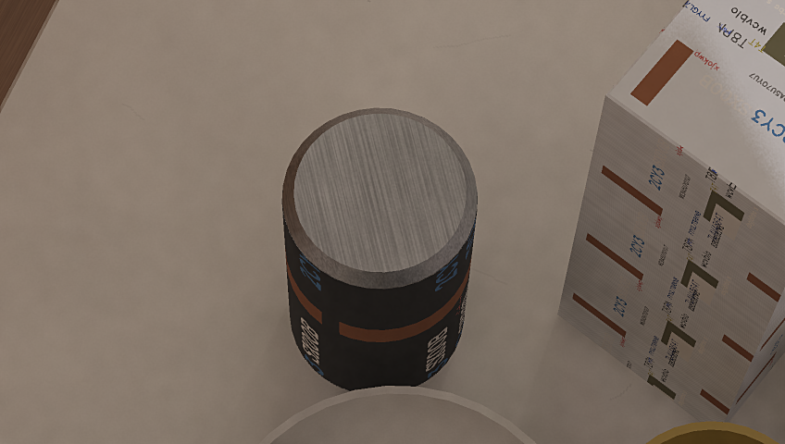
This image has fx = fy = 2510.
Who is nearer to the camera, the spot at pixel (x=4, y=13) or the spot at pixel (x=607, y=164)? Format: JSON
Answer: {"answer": "spot at pixel (x=607, y=164)"}
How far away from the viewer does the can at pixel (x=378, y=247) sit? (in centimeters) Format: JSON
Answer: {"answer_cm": 83.5}
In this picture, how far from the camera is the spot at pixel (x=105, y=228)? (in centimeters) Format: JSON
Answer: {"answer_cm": 96.7}
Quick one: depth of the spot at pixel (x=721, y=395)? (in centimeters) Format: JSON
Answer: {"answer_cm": 90.4}
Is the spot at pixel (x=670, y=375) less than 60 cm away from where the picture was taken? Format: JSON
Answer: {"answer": false}
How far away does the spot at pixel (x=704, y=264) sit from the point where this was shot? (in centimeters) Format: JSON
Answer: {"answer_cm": 82.3}
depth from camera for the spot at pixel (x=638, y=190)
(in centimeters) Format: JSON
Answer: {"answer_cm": 81.3}
